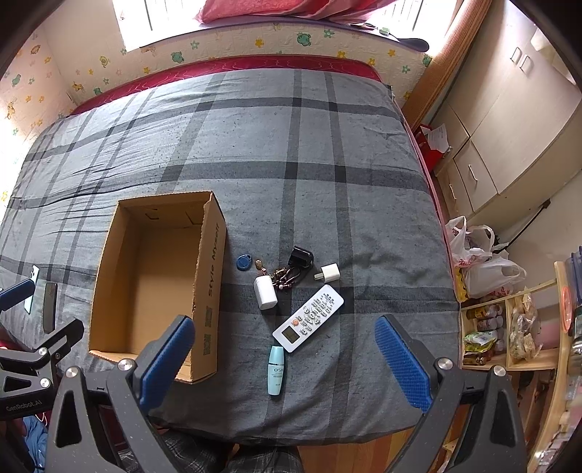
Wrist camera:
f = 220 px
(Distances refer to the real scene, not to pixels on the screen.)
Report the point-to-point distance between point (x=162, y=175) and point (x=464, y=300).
150.2cm

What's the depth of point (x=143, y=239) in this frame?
43.2cm

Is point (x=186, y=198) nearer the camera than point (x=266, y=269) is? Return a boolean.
True

